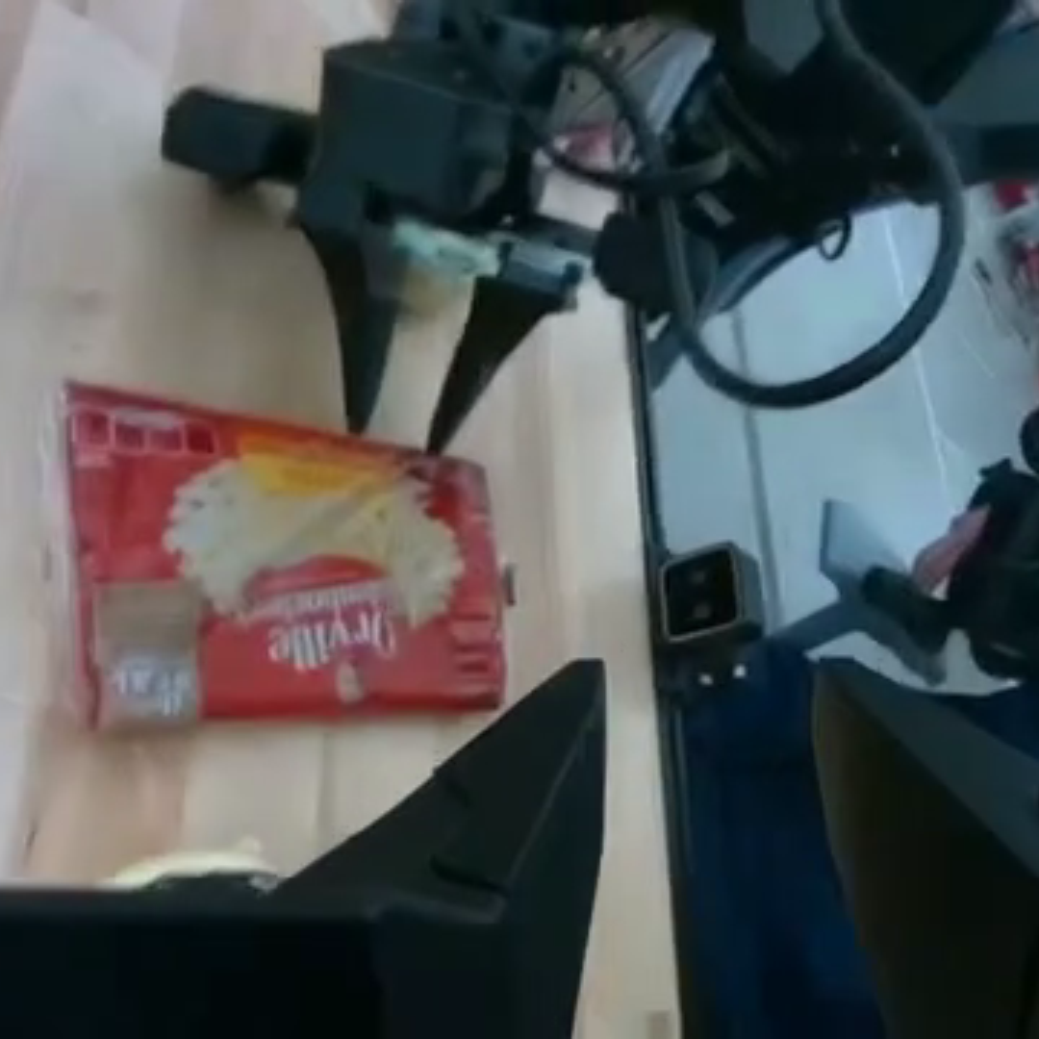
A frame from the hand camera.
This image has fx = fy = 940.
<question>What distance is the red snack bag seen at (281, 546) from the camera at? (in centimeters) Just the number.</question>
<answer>29.6</answer>
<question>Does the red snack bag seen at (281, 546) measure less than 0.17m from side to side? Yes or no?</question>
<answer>Yes.</answer>
